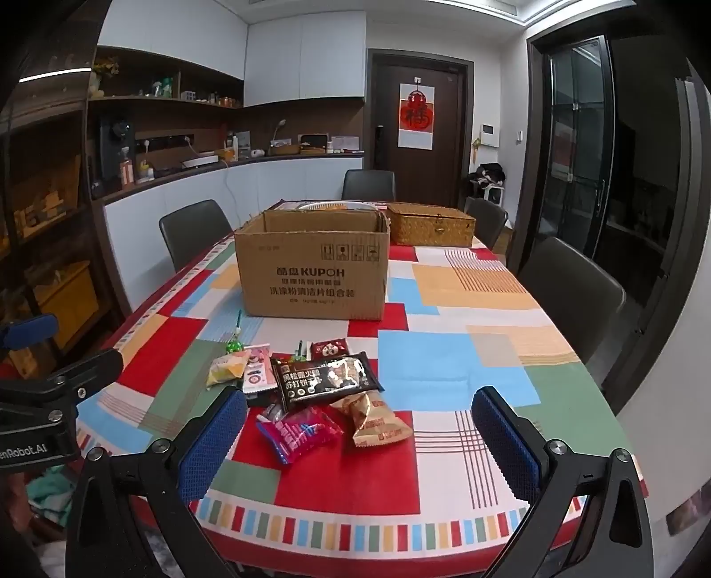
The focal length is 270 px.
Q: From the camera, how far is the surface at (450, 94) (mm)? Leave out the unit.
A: 1953
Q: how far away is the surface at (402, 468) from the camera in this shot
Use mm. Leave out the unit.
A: 235
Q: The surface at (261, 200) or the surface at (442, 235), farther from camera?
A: surface at (261, 200)
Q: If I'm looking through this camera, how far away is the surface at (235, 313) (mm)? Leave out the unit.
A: 462
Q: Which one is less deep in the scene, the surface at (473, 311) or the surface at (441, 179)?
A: surface at (473, 311)
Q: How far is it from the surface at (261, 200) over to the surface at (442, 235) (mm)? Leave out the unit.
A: 1899
